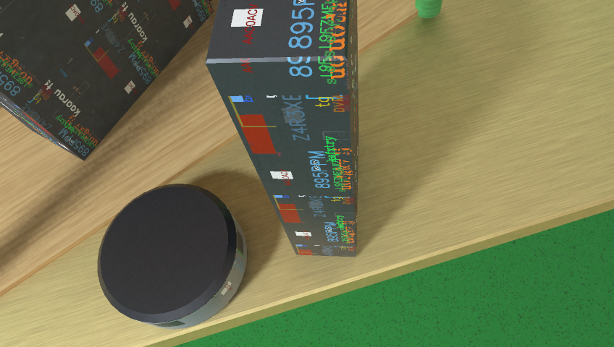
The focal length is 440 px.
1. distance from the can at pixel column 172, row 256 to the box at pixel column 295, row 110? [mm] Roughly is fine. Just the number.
155
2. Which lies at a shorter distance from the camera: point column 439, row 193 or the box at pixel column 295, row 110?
box at pixel column 295, row 110
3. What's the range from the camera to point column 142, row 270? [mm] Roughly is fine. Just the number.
251
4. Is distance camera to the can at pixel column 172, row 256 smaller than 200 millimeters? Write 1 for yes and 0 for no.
0
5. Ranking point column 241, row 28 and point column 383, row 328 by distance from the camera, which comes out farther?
point column 383, row 328
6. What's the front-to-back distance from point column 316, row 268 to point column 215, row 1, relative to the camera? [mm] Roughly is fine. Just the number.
113
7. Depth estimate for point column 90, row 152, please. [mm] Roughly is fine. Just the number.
328
